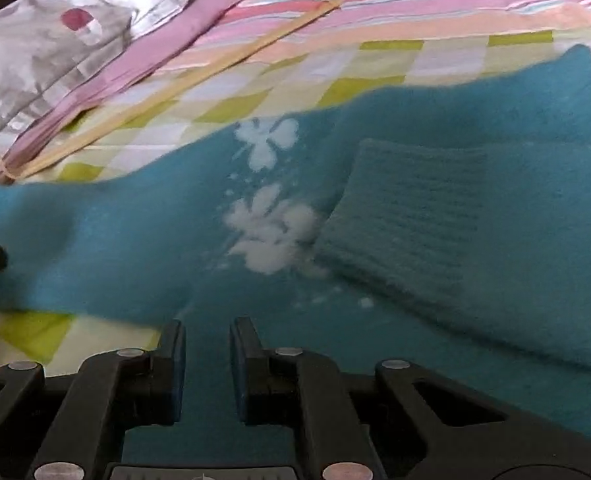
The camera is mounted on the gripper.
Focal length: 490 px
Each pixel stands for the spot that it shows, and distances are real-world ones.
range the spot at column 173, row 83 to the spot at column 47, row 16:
19 cm.
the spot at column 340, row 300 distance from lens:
19 cm.
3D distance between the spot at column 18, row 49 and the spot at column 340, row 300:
47 cm.
